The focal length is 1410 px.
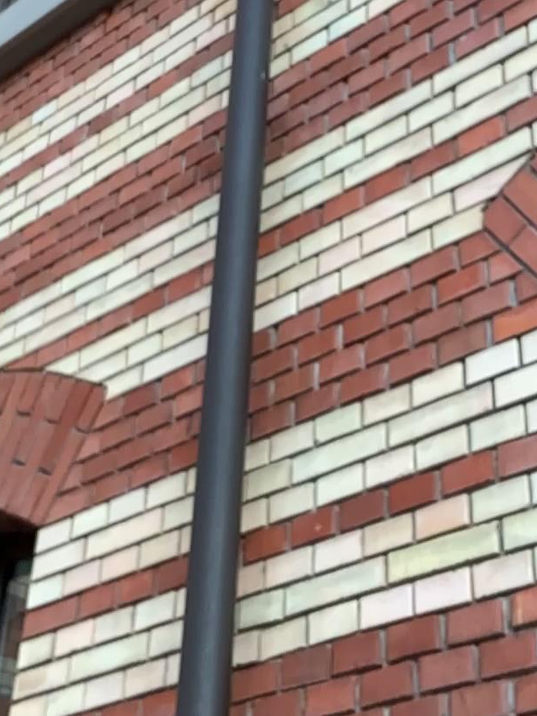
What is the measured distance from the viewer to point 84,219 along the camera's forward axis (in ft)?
13.0

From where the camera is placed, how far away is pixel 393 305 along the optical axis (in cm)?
292

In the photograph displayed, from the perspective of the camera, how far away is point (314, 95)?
3.36m

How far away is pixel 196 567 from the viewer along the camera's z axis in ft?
9.83

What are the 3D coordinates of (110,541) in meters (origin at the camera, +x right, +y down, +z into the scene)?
(-0.36, 0.41, 3.25)

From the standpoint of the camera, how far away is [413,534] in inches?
103

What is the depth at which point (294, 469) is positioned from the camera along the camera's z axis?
115 inches

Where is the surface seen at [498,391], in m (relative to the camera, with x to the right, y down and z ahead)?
(0.42, 0.06, 2.60)

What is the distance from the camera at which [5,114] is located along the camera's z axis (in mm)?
4636

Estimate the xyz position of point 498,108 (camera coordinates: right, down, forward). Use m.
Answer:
(0.48, -0.52, 2.92)

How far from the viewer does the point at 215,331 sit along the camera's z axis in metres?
3.19

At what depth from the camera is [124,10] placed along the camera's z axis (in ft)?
14.1
